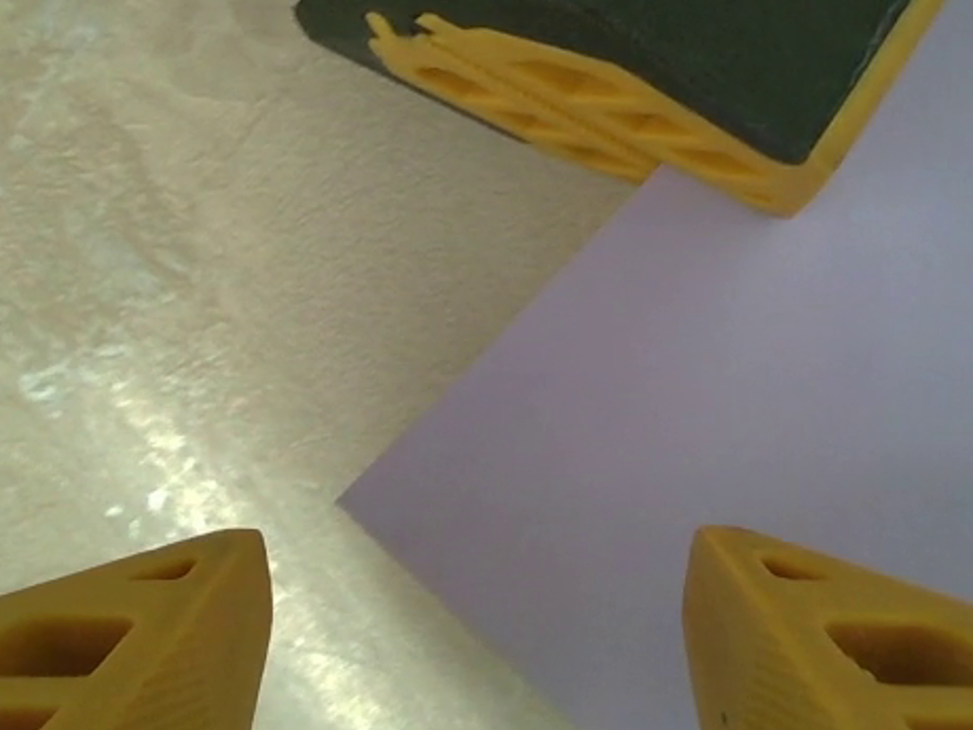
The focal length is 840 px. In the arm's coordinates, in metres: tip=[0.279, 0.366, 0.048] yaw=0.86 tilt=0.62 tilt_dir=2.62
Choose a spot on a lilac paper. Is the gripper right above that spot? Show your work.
Lilac paper: pixel (897, 377)
Spot straight below the gripper: (507, 524)
Gap right in the picture ~ 0.055 m
Gap up in the picture ~ 0.021 m
Picture right, in the arm's axes = (cos(yaw), sin(yaw)) = (cos(0.86), sin(0.86)) = (0.652, 0.758)
Picture up, in the arm's axes = (-sin(yaw), cos(yaw)) = (-0.758, 0.652)
Move = gap right * picture right + gap up * picture up = 0.055 * (0.652, 0.758) + 0.021 * (-0.758, 0.652) = (0.020, 0.055) m
New position = tip + move = (0.279, 0.366) + (0.020, 0.055) = (0.299, 0.421) m
Distance to move = sqrt(0.020**2 + 0.055**2) = 0.059 m
Lined up (within 0.02 m)? 0.059 >= 0.02, so no
